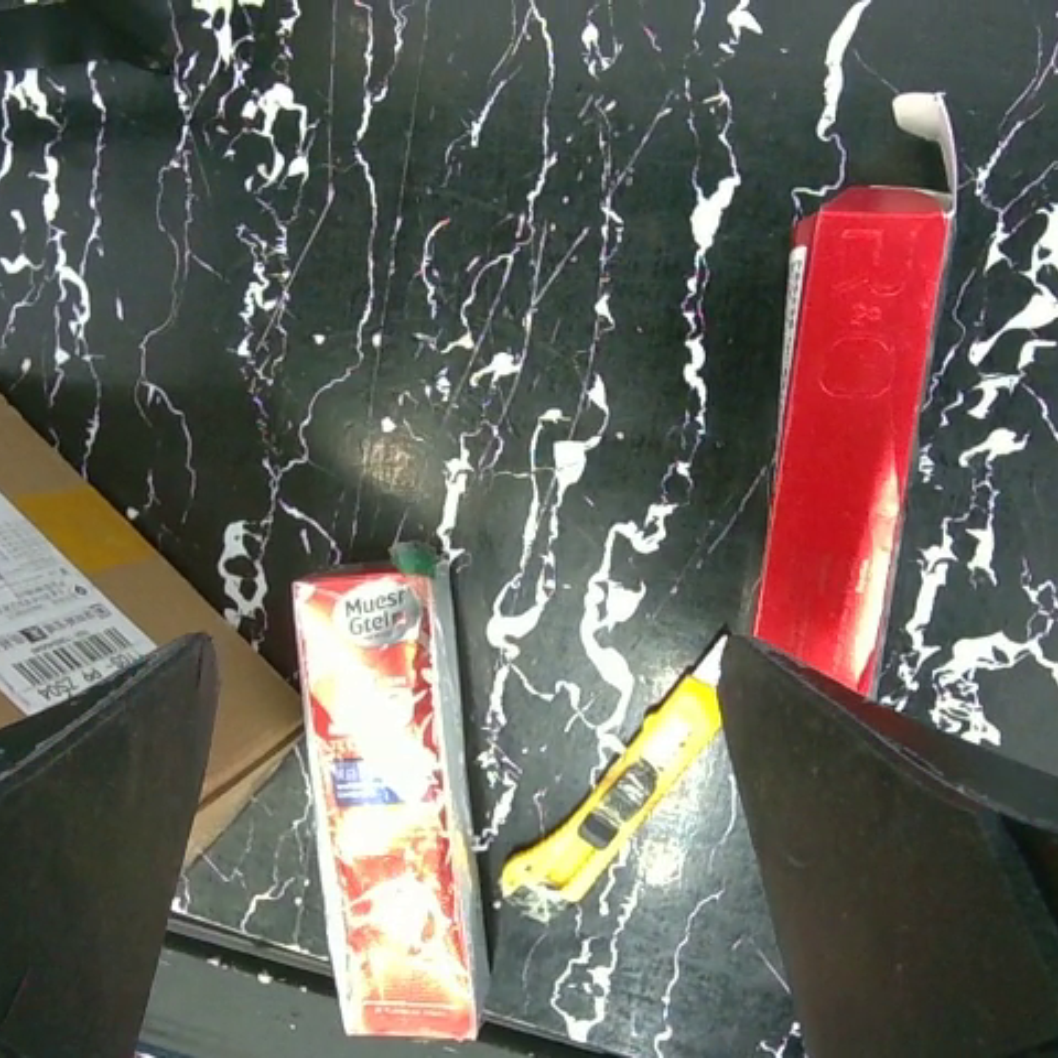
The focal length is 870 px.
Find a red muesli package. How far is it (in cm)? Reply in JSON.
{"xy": [389, 805], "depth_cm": 35.0}
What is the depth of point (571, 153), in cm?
34.1
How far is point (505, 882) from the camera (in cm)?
37.5
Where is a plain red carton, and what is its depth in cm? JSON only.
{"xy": [854, 430], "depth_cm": 28.2}
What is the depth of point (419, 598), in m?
0.337
